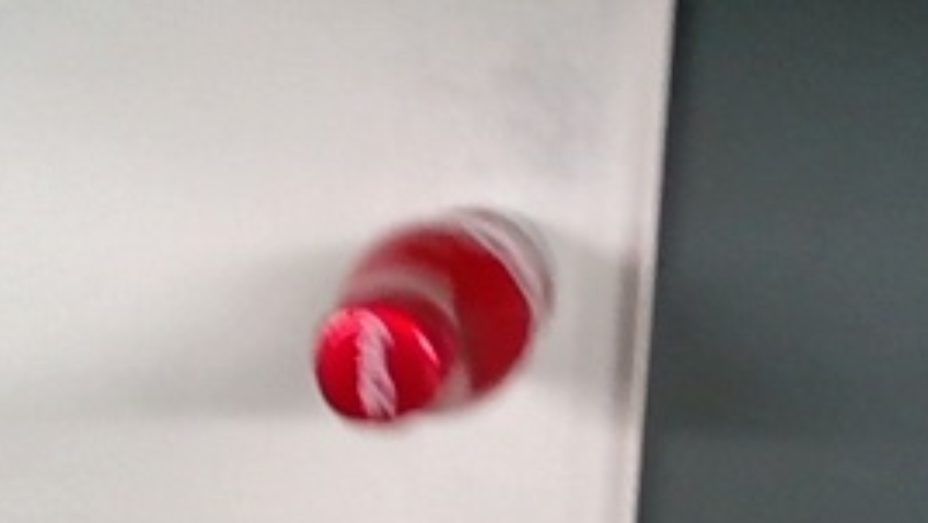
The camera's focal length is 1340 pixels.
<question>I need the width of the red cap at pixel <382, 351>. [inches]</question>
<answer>I'd say 1.1 in.</answer>
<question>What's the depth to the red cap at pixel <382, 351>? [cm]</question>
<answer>The depth is 27.6 cm.</answer>
